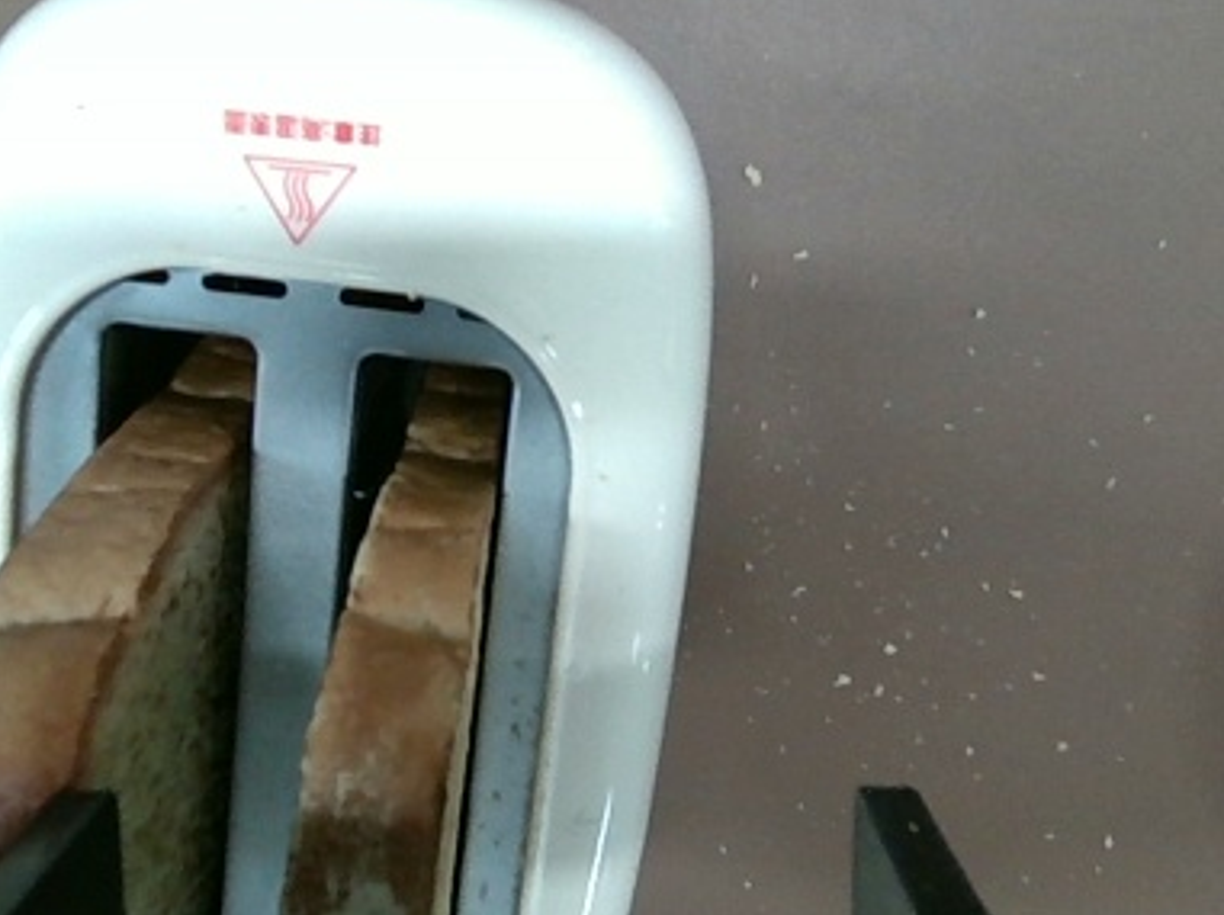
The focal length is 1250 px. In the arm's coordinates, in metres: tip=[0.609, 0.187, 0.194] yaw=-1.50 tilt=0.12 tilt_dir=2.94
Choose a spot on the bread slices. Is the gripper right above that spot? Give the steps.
Bread slices: at (396, 749)
Where the gripper would land: (515, 669)
Error right in the picture: about -0.009 m
Error up in the picture: about 0.019 m (measured in the arm's xy plane; from this camera angle, the point appears below the landing spot)
Picture right, in the arm's axes = (cos(yaw), sin(yaw)) = (cos(-1.50), sin(-1.50)) = (0.071, -0.997)
Picture up, in the arm's axes = (-sin(yaw), cos(yaw)) = (0.997, 0.071)
Move = error right * picture right + error up * picture up = -0.009 * (0.071, -0.997) + 0.019 * (0.997, 0.071) = (0.018, 0.010) m
Goal = tip + move = (0.609, 0.187) + (0.018, 0.010) = (0.627, 0.197) m
Length of the move = sqrt(0.018^2 + 0.010^2) = 0.021 m
Lined up (within 0.02 m)? 0.021 >= 0.02, so no
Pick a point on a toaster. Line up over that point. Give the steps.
Toaster: at (332, 72)
Where the gripper would land: (515, 669)
Error right in the picture: about -0.024 m
Error up in the picture: about 0.097 m
Picture right, in the arm's axes = (cos(yaw), sin(yaw)) = (cos(-1.50), sin(-1.50)) = (0.071, -0.997)
Picture up, in the arm's axes = (-sin(yaw), cos(yaw)) = (0.997, 0.071)
Move = error right * picture right + error up * picture up = -0.024 * (0.071, -0.997) + 0.097 * (0.997, 0.071) = (0.095, 0.031) m
Goal = tip + move = (0.609, 0.187) + (0.095, 0.031) = (0.704, 0.218) m
Length of the move = sqrt(0.095^2 + 0.031^2) = 0.100 m
Lined up to begin with (within 0.02 m)? 0.100 >= 0.02, so no
